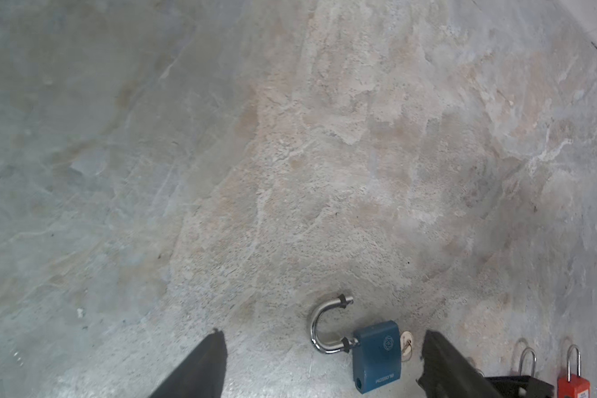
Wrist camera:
**Question:** Check whether the padlock at (376, 344) sits less than 10 cm away from the jaw tips.
1: No
2: Yes
**Answer:** 1: No

